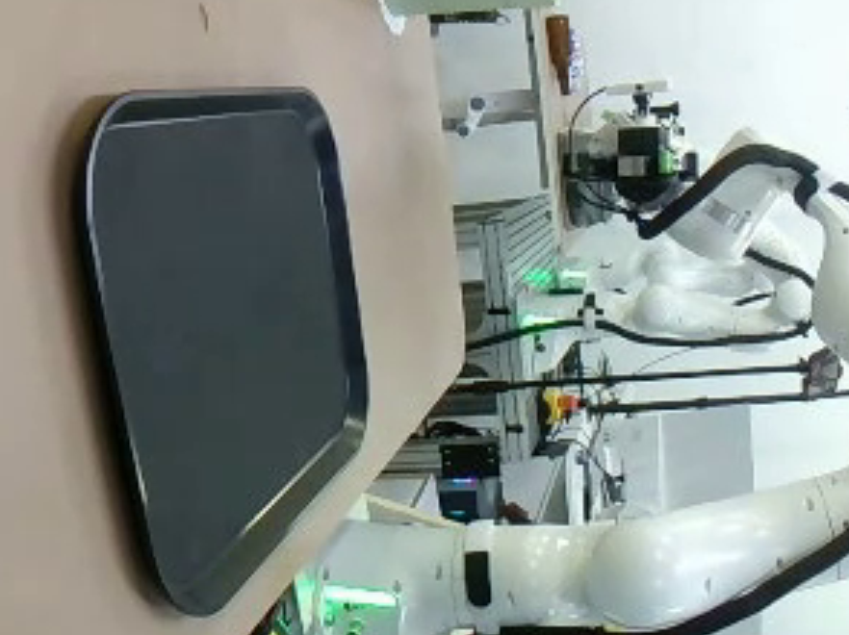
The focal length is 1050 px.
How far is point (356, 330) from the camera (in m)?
0.784
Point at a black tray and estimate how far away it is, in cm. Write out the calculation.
Position in the image: (209, 194)
Edge pixels: (194, 94), (258, 563)
Span in the image = √((258 - 194)² + (563 - 94)²) = 473 px
Physical span ≈ 26.3 cm
Depth = focal length × physical span / span in the image = 1050 × 26.3 / 473 = 58.4 cm
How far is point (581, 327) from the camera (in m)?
2.453
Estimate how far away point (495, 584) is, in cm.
104.0
